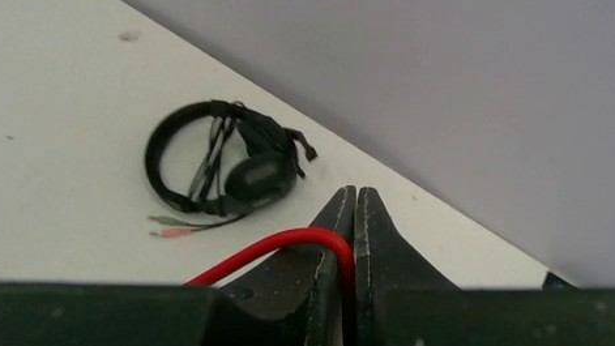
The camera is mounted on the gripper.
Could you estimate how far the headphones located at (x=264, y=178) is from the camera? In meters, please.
0.616 m.

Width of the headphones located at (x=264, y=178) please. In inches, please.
7.9 in.

